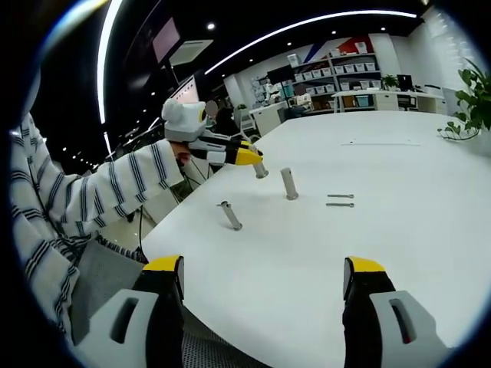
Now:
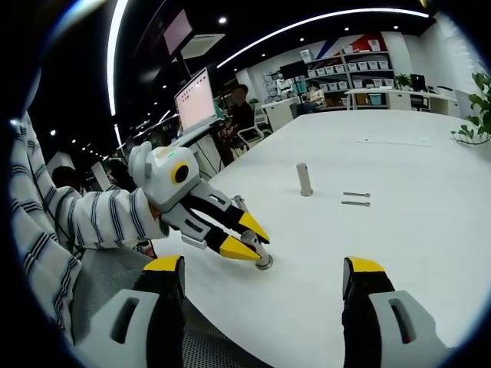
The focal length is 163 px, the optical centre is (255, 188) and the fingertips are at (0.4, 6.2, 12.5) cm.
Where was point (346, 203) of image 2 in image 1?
[330, 205]
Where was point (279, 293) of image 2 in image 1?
[270, 293]
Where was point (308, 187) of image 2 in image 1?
[293, 191]
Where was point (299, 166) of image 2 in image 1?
[283, 171]
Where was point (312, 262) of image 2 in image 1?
[299, 263]
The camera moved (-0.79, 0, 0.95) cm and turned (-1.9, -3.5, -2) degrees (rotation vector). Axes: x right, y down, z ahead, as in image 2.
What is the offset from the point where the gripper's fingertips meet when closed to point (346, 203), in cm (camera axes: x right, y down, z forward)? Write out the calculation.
Match in image 1: (330, 205)
Lens distortion: too large to triangulate
Depth ~ 25.4 cm
Right of the camera ~ 16.0 cm
Down from the camera ~ 2.7 cm
Offset = (right, down, depth) - fingertips = (16.0, 2.7, 25.4) - (0.4, 6.2, 12.5) = (15.6, -3.5, 12.9) cm
Between the fingers? no
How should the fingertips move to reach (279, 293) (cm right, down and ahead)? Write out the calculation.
Match in image 1: (270, 293)
Lens distortion: too large to triangulate
Depth ~ 17.0 cm
Right of the camera ~ 2.9 cm
Down from the camera ~ 13.0 cm
Offset = (right, down, depth) - fingertips = (2.9, 13.0, 17.0) - (0.4, 6.2, 12.5) = (2.5, 6.8, 4.5) cm
Between the fingers? no
